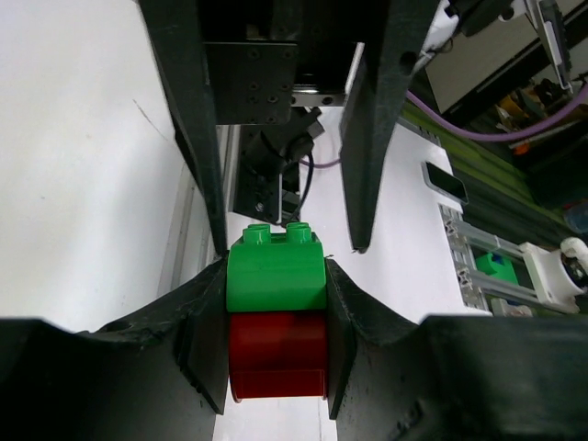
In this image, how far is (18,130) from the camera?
0.40m

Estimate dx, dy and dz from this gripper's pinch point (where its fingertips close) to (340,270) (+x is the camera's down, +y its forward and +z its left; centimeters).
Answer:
(0.0, -2.4, -2.2)

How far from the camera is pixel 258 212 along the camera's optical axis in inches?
20.32

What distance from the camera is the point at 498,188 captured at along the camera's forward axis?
3377 millimetres

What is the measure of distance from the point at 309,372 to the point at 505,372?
9.3cm

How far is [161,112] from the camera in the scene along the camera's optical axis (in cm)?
51.8

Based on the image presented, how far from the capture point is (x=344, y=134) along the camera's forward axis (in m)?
0.17

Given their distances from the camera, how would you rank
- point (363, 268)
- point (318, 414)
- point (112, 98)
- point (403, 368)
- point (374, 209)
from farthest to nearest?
point (363, 268) > point (112, 98) > point (318, 414) > point (374, 209) > point (403, 368)

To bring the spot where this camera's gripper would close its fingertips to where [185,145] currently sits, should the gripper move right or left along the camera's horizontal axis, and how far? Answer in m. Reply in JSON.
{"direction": "left", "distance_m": 0.048}

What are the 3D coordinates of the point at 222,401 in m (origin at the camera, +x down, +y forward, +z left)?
(0.059, 0.119, 0.024)

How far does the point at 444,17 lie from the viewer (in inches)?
15.68

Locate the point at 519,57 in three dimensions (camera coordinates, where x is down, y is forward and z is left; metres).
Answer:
(-1.327, 2.844, -1.798)

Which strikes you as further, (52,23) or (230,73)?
(52,23)

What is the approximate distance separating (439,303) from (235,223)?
419 mm

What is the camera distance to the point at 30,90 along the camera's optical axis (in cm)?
42.7

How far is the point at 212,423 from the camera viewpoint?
0.348 ft

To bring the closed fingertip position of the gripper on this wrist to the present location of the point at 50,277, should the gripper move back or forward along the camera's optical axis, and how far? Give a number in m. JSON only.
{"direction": "forward", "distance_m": 0.202}

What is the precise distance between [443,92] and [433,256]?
313.6 cm

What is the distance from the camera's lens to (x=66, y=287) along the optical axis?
35.5cm

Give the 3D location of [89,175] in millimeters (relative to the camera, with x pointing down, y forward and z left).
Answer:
(-57, 419, 239)

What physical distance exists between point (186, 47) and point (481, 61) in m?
3.63

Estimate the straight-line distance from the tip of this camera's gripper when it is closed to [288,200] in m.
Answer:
0.43

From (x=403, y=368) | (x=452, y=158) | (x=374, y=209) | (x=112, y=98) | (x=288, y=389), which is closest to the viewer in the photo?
(x=403, y=368)

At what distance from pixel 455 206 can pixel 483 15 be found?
1.777 feet

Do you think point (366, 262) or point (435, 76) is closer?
point (366, 262)

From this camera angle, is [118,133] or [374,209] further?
[118,133]

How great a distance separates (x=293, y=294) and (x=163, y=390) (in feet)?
0.18
